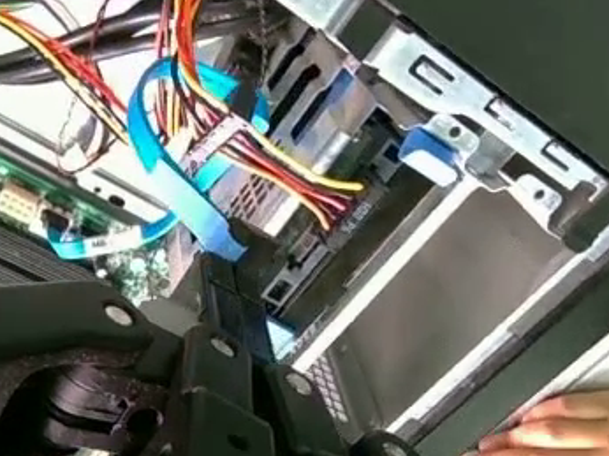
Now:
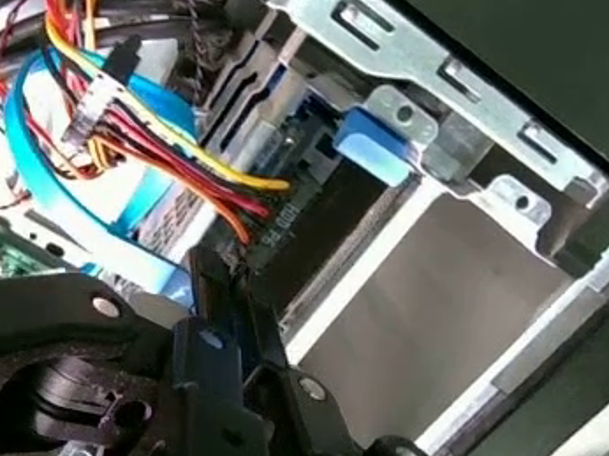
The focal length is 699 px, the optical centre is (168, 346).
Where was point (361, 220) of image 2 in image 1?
[414, 208]
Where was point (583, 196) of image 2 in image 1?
[586, 193]
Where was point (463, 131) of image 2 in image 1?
[498, 142]
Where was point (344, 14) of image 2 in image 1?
[418, 69]
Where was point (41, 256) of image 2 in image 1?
[105, 207]
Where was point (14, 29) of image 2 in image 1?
[104, 23]
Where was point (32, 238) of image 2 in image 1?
[97, 192]
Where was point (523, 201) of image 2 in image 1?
[540, 193]
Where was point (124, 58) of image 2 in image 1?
[246, 99]
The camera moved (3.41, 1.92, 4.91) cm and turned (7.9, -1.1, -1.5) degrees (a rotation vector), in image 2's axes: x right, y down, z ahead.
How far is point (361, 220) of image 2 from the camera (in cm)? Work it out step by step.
Same point in image 1: (414, 208)
Lens distortion: small
Without the rotation = (414, 208) rotated by (-7.9, 1.1, 1.5) degrees = (427, 312)
Shift in y = 312 - 220 = 92 px
Pixels from centre = 312 - 346 = -34 px
Depth = (focal length · move down - pixels from centre · move ahead) / shift = (699 · 1.92 - (-34) · 4.91) / 92 = (1342.08 - (-166.94)) / 92 = 1509.02 / 92 = 16.4 cm
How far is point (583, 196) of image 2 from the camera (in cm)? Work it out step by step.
Same point in image 1: (586, 193)
Lens distortion: small
Without the rotation = (586, 193) rotated by (-7.9, 1.1, 1.5) degrees = (599, 301)
Shift in y = 301 - 196 = 105 px
Pixels from centre = 301 - 346 = -45 px
Depth = (focal length · move down - pixels from centre · move ahead) / shift = (699 · 1.92 - (-45) · 4.91) / 105 = (1342.08 - (-220.95)) / 105 = 1563.03 / 105 = 14.9 cm
